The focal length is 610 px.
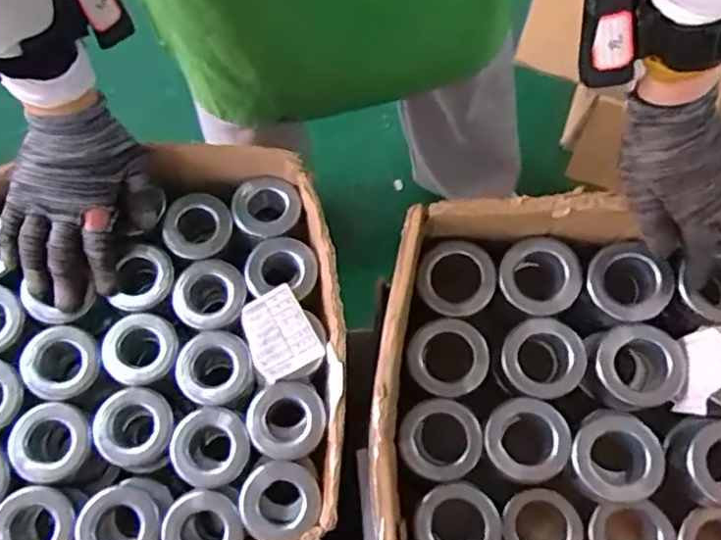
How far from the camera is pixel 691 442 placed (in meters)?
0.507

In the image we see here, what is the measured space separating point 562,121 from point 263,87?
0.824 meters

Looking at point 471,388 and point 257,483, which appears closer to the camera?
point 257,483

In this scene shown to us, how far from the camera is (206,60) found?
0.631 m

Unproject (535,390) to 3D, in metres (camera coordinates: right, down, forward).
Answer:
(0.147, 0.104, 0.527)

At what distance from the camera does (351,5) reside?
0.616 meters

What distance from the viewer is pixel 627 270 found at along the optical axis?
603 mm

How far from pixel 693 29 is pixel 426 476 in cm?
36.9

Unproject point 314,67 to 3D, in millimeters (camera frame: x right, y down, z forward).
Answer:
(-50, -214, 661)

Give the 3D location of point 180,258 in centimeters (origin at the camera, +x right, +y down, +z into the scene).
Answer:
(-15.7, -1.0, 52.7)

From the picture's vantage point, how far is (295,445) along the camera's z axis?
47.3 cm

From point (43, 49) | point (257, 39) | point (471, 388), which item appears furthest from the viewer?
point (257, 39)

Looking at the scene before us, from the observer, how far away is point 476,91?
822mm

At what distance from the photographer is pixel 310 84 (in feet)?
2.243

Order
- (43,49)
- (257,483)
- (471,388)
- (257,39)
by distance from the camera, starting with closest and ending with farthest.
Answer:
(43,49), (257,483), (471,388), (257,39)

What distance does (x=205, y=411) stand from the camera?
48.0 cm

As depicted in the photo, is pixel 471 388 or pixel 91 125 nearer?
pixel 91 125

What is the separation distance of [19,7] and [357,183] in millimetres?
882

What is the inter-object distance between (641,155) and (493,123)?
1.406 ft

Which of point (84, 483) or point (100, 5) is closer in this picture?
point (100, 5)

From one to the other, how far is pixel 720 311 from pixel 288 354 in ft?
1.192

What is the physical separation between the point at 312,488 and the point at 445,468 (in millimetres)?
117

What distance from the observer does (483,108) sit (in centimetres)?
85.0
